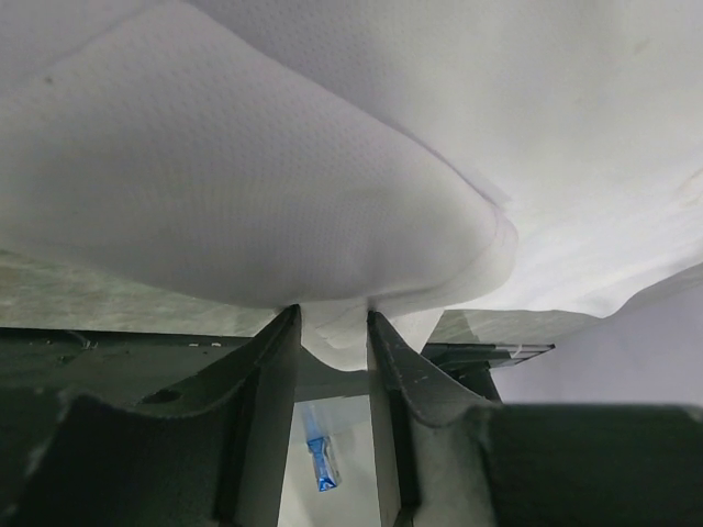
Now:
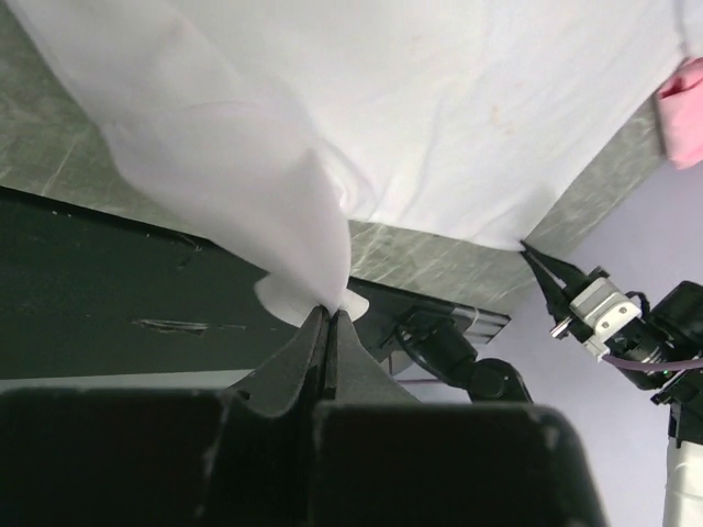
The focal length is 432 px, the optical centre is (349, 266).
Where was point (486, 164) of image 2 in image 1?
[626, 238]
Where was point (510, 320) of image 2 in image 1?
[553, 347]
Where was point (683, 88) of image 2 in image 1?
out of view
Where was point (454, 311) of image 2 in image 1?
[494, 349]
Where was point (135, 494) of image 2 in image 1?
on the gripper
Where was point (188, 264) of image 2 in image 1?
[77, 361]
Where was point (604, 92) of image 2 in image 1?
out of view
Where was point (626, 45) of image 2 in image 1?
out of view
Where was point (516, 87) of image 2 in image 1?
out of view
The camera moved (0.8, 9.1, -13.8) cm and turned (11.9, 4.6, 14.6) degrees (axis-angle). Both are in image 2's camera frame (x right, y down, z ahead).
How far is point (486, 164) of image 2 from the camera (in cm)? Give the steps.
In image 1: (626, 238)
Lens distortion: small
Without the rotation = (626, 238) rotated by (-11.9, -4.6, -14.6) degrees = (574, 265)
Parallax in y = 265 - 164 = 101 px
Pixels from centre = 265 - 266 = -1 px
Depth = (focal length * move down - pixels from centre * move ahead) / parallax = (432 * 9.1 - (-1) * (-13.8)) / 101 = (3931.2 - 13.8) / 101 = 3917.4 / 101 = 38.8 cm
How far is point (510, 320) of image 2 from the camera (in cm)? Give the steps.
In image 1: (553, 347)
Lens distortion: small
Without the rotation = (553, 347) rotated by (-11.9, -4.6, -14.6) degrees = (546, 387)
Parallax in y = 387 - 320 = 67 px
Pixels from centre = 387 - 266 = 121 px
Depth = (focal length * move down - pixels from centre * move ahead) / parallax = (432 * 9.1 - 121 * (-13.8)) / 67 = (3931.2 - (-1669.8)) / 67 = 5601 / 67 = 83.6 cm
